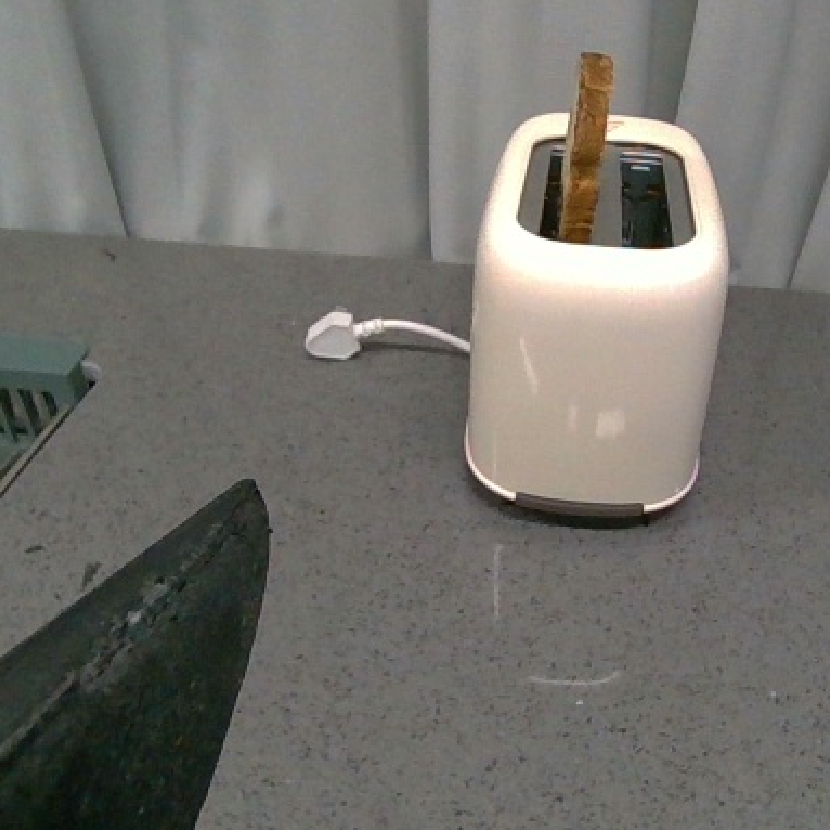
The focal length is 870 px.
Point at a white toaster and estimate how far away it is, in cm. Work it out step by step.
Pixel: (594, 336)
Endpoints: (474, 309), (720, 328)
Size in pixels = sqrt((720 - 474)**2 + (328 - 309)**2) = 247 px
Actual size ~ 12.3 cm
Distance = focal length * actual size / size in pixels = 870 * 12.3 / 247 = 43.3 cm
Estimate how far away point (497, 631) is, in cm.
42.3
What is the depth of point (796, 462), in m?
0.545
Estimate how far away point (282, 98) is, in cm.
68.0
